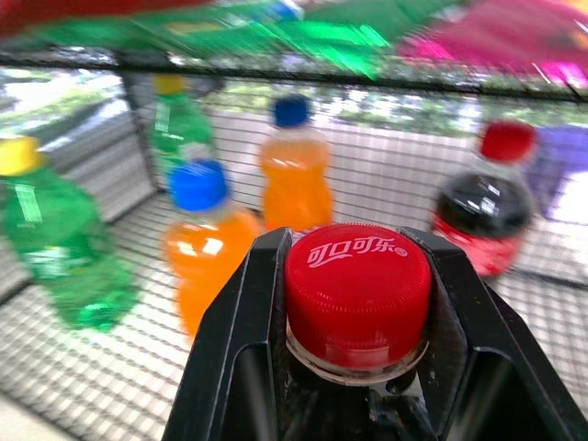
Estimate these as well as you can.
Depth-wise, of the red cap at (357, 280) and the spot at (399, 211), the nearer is the red cap at (357, 280).
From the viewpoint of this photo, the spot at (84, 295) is 0.276 m away.
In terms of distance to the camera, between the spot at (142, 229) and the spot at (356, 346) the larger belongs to the spot at (142, 229).
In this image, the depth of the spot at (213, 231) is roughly 0.195 m.
